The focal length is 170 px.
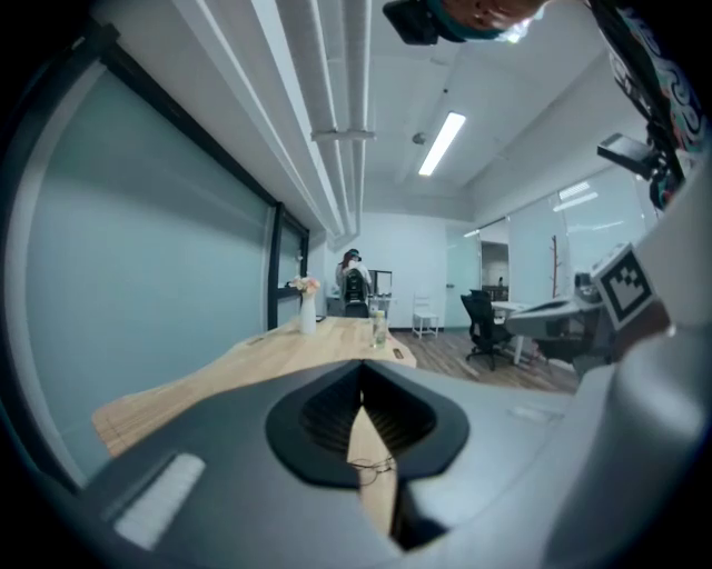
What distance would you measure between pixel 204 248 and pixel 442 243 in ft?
12.669

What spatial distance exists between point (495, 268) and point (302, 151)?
12.789ft

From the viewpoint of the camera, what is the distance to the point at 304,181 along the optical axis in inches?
56.53

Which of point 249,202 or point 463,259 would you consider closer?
point 249,202

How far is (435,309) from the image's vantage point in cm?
339.5

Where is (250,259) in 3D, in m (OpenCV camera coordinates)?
(-0.864, -0.176, 1.209)

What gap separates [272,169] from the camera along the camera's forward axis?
93.6cm

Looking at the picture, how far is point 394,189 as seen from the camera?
3.424 m

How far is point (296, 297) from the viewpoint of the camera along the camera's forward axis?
7.452 feet

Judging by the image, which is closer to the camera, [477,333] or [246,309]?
[246,309]

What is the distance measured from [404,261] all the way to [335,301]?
1.639 meters

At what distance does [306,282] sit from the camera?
0.903 m

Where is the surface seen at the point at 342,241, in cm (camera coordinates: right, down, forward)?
(-34.0, -82.1, 339.3)

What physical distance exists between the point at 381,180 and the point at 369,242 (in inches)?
58.72

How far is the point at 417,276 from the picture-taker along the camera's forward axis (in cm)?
339.9

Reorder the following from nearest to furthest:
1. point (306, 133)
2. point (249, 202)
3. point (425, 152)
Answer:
point (306, 133) < point (249, 202) < point (425, 152)

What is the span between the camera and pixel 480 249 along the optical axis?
3.341m

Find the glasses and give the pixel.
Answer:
(375, 466)
